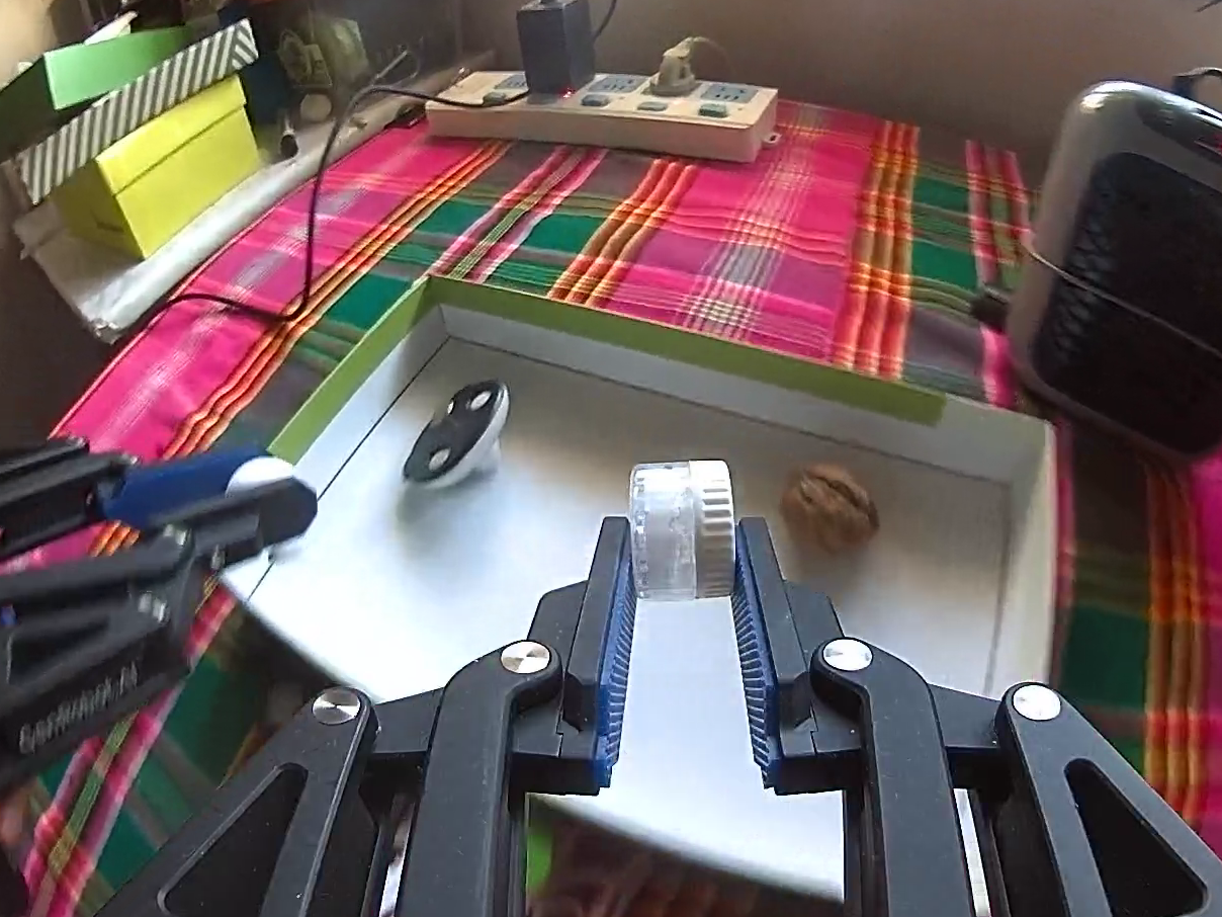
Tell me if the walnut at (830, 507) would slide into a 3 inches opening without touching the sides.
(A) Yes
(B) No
(A)
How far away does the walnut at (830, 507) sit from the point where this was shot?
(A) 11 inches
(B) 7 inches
(B)
